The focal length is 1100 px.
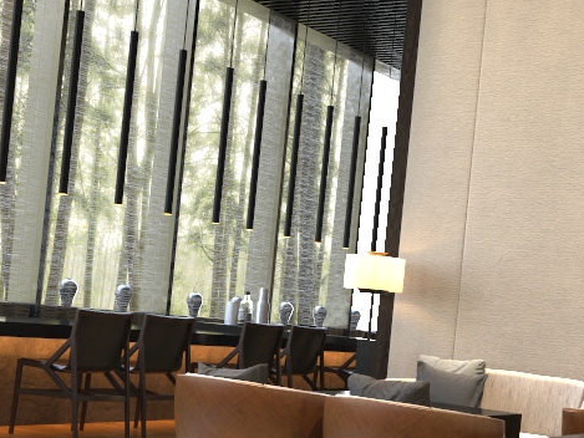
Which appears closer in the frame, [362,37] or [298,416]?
[298,416]

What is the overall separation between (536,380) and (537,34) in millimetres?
2144

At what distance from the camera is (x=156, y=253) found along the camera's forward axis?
10.4m

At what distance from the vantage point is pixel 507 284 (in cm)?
671

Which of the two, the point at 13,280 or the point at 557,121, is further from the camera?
the point at 13,280

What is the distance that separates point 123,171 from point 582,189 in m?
3.40

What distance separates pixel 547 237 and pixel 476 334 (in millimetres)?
757

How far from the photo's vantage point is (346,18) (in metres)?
11.4

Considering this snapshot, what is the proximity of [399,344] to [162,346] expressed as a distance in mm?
1584

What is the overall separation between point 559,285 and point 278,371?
2.66 metres

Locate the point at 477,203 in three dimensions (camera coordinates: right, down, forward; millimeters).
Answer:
(1170, -101, 6913)

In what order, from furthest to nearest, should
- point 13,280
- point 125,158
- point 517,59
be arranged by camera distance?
1. point 13,280
2. point 125,158
3. point 517,59

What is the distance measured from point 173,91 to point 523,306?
4.95 meters

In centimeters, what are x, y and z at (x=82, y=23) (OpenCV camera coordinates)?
(-141, -133, 787)

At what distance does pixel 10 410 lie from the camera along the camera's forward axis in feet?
24.3

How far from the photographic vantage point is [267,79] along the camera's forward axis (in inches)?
451

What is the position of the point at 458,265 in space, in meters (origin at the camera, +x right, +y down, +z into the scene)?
(1.06, 0.29, 6.93)

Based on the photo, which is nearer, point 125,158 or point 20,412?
point 20,412

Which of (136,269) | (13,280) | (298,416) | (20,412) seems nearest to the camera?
(298,416)

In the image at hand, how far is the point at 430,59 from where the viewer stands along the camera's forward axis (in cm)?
726

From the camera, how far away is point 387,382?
4464 millimetres

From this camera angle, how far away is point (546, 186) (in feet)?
21.8

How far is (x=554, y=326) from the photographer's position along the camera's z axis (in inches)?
255
